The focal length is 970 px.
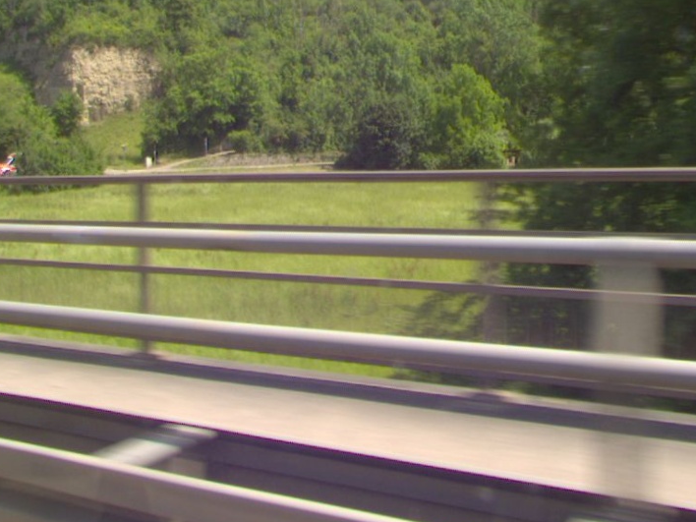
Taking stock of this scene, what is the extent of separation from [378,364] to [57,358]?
27.6 ft

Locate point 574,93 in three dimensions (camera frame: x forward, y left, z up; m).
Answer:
(19.71, -4.62, 3.31)

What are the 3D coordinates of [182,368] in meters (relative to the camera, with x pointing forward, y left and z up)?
(24.44, 4.19, -2.57)

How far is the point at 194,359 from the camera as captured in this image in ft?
82.9

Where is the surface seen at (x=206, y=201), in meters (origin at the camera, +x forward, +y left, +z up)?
(73.66, 10.89, 4.48)

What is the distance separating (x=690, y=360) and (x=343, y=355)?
16.0m

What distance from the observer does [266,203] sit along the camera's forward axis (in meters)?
70.9

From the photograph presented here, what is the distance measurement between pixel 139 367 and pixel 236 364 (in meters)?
2.46

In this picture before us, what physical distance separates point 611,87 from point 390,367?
41.7 feet

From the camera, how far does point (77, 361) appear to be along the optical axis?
25.0 meters

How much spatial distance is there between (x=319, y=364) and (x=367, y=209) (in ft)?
139

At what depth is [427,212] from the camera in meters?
62.2

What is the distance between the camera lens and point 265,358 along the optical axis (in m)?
25.4

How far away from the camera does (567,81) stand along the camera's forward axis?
20281mm

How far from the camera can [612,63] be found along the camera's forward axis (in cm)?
1541

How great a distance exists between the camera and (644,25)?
1457 cm

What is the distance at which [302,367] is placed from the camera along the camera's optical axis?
25214 millimetres
